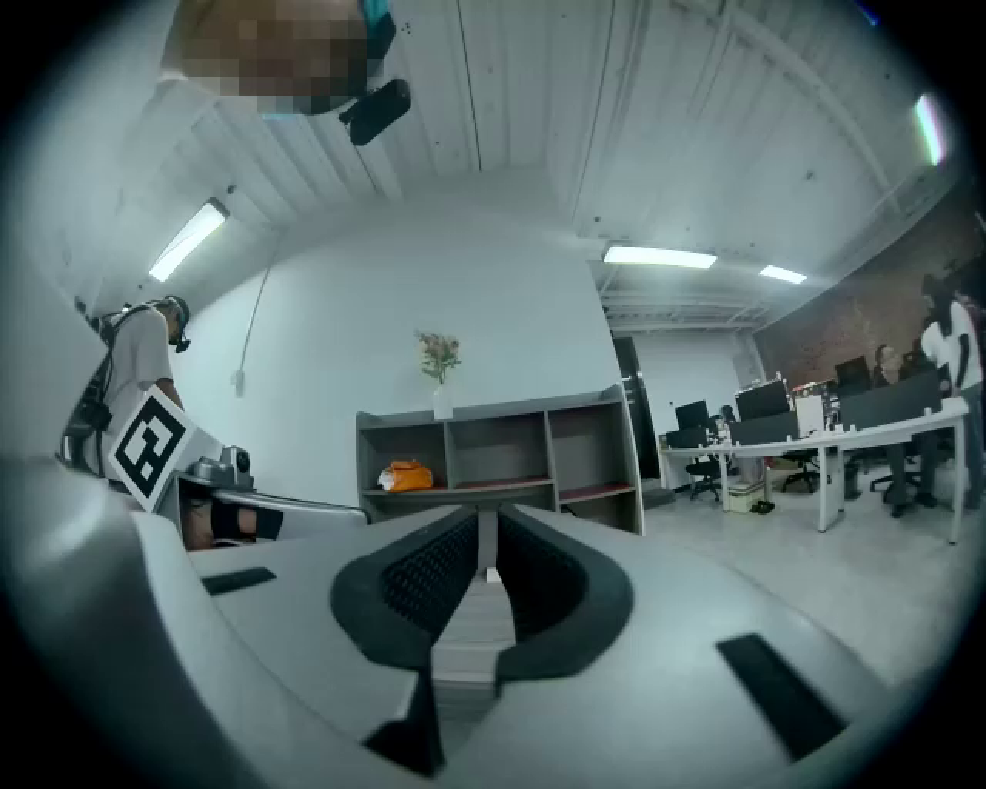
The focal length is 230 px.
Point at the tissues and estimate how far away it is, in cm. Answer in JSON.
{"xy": [407, 476], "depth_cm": 67.0}
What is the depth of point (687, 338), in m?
3.557
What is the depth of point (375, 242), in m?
1.087
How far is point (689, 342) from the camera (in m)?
3.535
